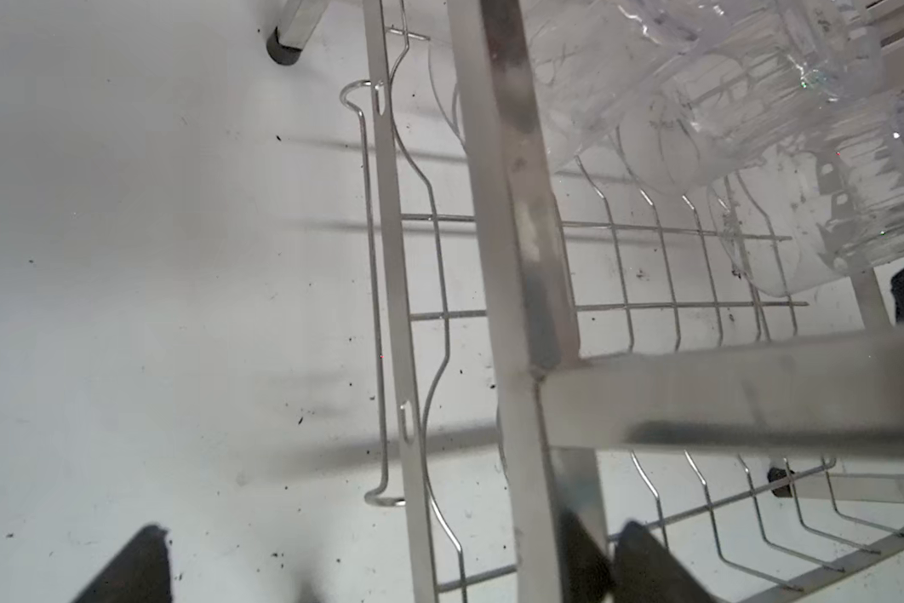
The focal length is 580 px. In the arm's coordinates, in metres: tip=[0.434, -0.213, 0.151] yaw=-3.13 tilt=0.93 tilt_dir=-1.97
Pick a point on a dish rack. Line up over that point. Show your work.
Dish rack: pixel (552, 316)
Going straight down, the gripper lands at: (200, 498)
Error right in the image: about 0.025 m
Error up in the image: about 0.035 m
Image right, in the arm's axes = (cos(yaw), sin(yaw)) = (cos(-3.13), sin(-3.13)) = (-1.000, -0.012)
Image up, in the arm's axes = (-sin(yaw), cos(yaw)) = (0.012, -1.000)
Move = error right * image right + error up * image up = 0.025 * (-1.000, -0.012) + 0.035 * (0.012, -1.000) = (-0.025, -0.035) m
New position = tip + move = (0.434, -0.213) + (-0.025, -0.035) = (0.409, -0.248) m
Length of the move = sqrt((-0.025)^2 + (-0.035)^2) = 0.043 m
Lined up before moving (within 0.02 m)? 0.043 >= 0.02, so no
